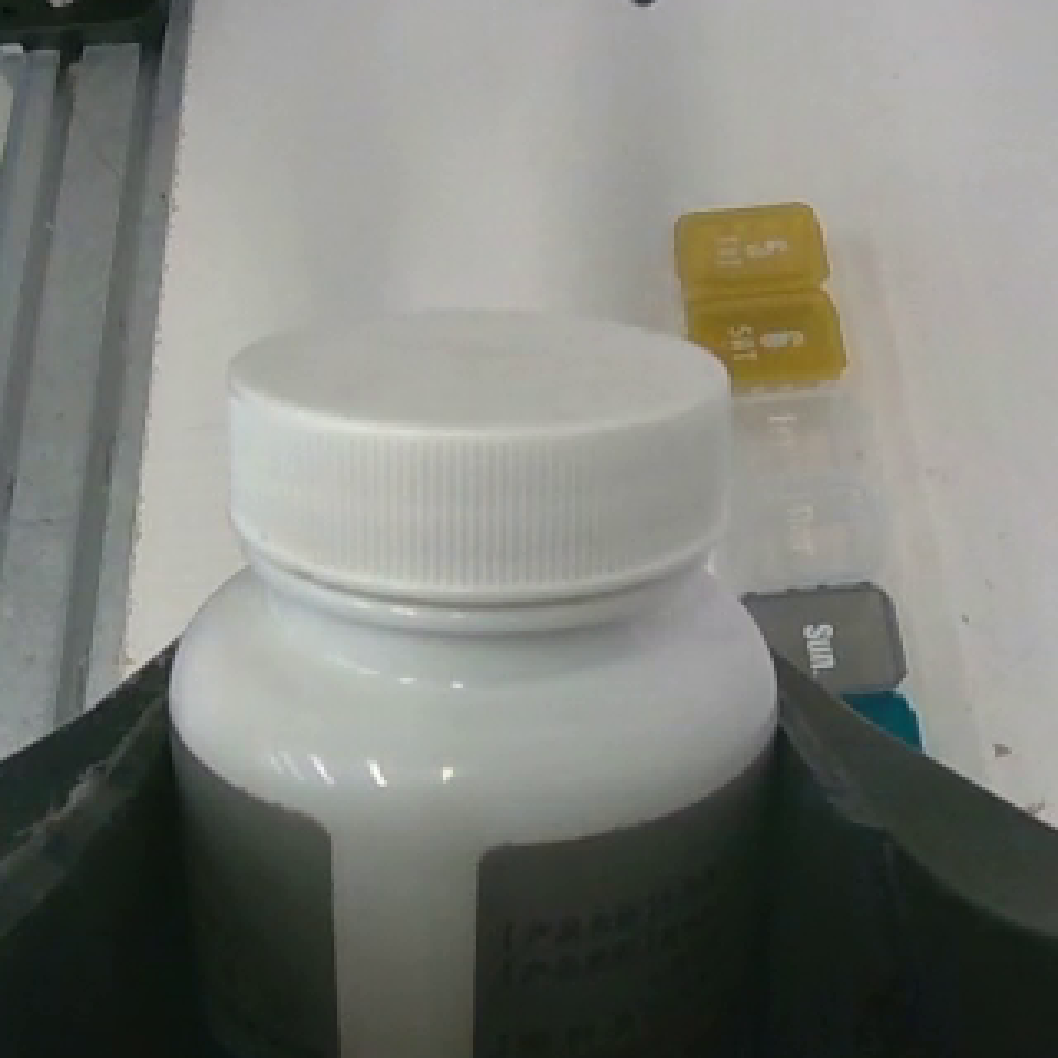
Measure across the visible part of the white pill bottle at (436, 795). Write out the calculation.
Physical span ≈ 4.7 cm
Edge pixels: (183, 795), (765, 795)
Span in the image = 765 - 183 = 582 px
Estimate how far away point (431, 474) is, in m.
0.089
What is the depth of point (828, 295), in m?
0.365
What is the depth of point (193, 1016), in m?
0.112
